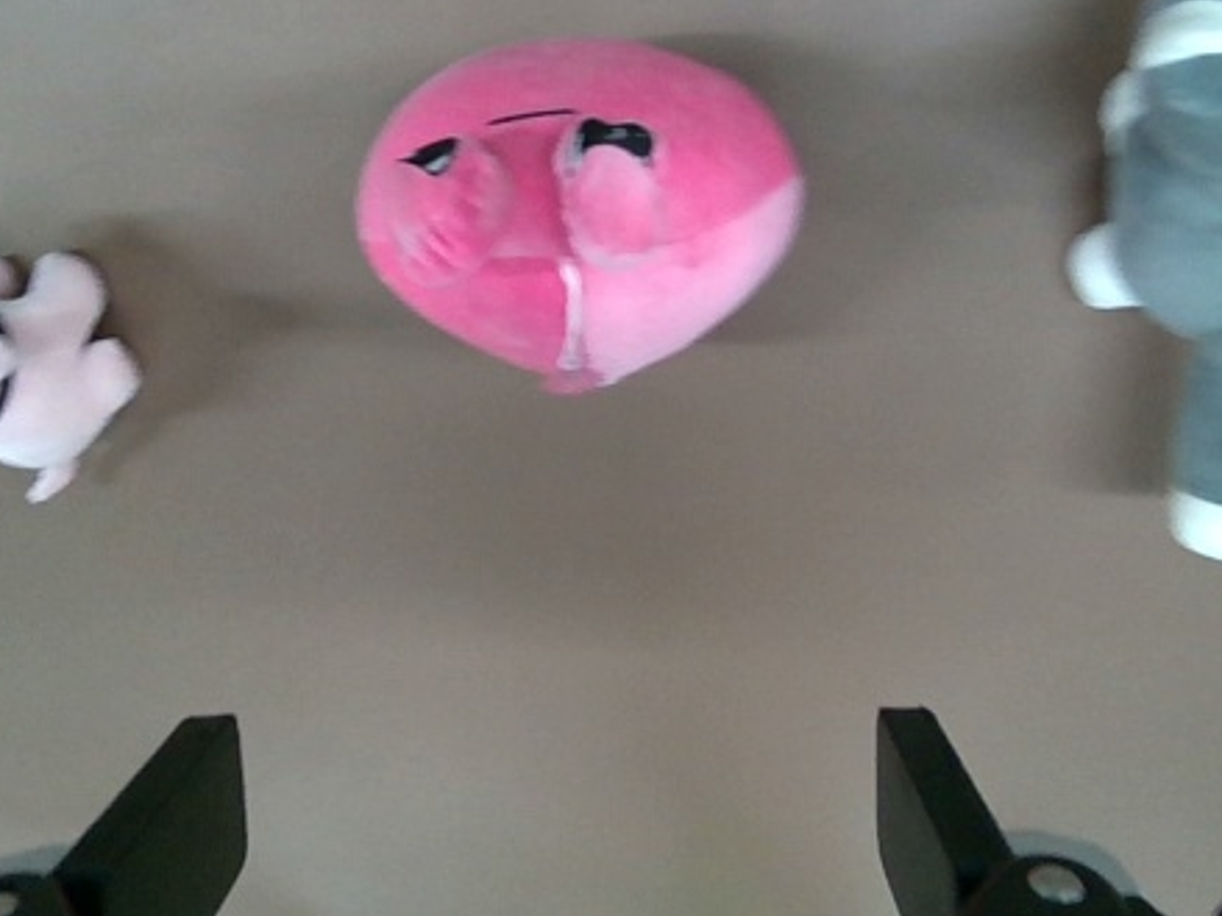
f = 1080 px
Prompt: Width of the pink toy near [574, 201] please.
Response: roughly 15.9 centimetres

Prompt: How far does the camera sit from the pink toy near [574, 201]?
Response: roughly 36.1 centimetres

